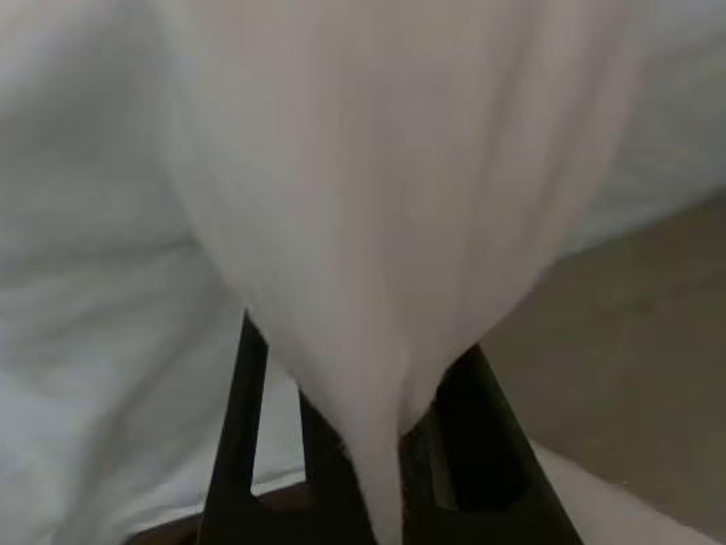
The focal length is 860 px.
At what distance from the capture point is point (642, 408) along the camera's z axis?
884 millimetres

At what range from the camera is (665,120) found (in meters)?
0.335

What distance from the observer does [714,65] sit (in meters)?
0.315

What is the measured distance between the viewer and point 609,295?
2.887ft

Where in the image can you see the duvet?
(389, 136)

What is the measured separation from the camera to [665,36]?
30.2cm

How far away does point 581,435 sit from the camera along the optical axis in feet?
2.940

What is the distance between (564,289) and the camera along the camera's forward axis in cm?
89.5

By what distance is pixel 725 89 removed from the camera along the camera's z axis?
12.89 inches
